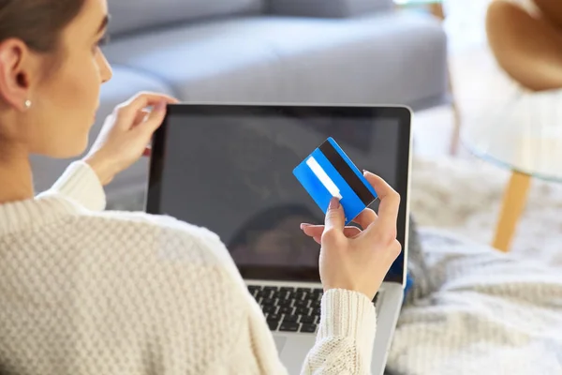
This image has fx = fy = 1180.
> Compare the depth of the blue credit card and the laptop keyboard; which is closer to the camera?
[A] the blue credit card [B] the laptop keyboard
A
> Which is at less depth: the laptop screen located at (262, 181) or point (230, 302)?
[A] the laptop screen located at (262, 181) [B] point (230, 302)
B
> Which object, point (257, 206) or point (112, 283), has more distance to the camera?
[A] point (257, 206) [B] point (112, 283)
A
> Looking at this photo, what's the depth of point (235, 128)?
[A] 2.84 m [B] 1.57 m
B
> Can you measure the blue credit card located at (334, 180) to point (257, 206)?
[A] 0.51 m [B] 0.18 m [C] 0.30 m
C
